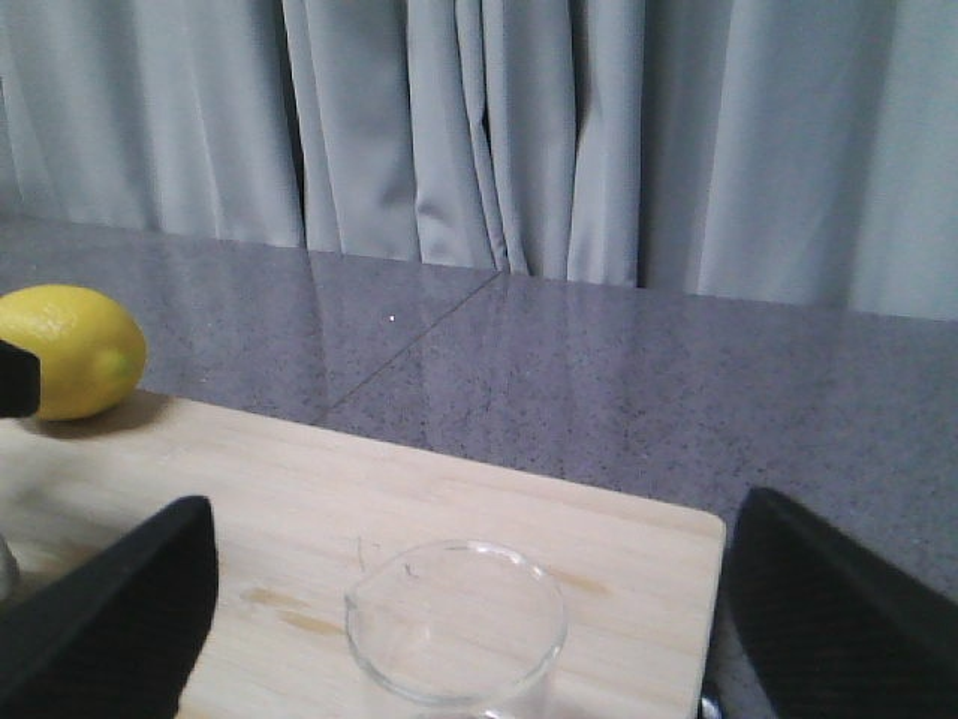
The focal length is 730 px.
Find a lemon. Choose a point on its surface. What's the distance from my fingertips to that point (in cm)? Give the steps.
Where the fingertips would meet: at (488, 542), depth ≈ 11.7 cm
Lemon: at (87, 343), depth ≈ 33.6 cm
Ahead = object depth - fingertip depth = 33.6 - 11.7 = 21.9 cm
Right of the fingertips ≈ -18.1 cm
Down from the fingertips ≈ -3.2 cm
Straight-line distance = sqrt(ahead^2 + right^2 + down^2) = sqrt(21.9^2 + (-18.1)^2 + (-3.2)^2) = 28.6 cm
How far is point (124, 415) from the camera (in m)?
0.37
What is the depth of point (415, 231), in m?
0.68
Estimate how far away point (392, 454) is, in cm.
33.6
